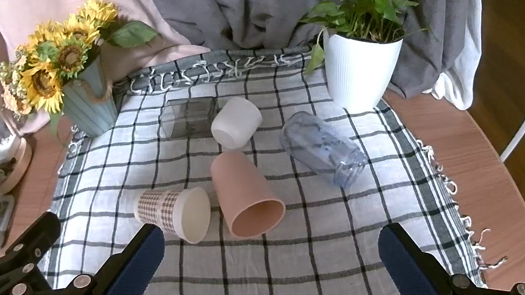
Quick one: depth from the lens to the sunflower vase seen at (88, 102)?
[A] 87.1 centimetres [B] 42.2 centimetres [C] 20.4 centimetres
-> [B]
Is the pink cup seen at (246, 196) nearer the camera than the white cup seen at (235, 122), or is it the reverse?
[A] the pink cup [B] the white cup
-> [A]
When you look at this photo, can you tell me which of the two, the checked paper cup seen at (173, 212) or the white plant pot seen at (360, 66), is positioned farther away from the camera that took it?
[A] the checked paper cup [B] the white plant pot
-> [B]
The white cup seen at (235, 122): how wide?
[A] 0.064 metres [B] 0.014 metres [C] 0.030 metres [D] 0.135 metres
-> [A]
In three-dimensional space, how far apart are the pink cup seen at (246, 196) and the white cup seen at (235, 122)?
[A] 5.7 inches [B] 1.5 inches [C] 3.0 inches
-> [A]
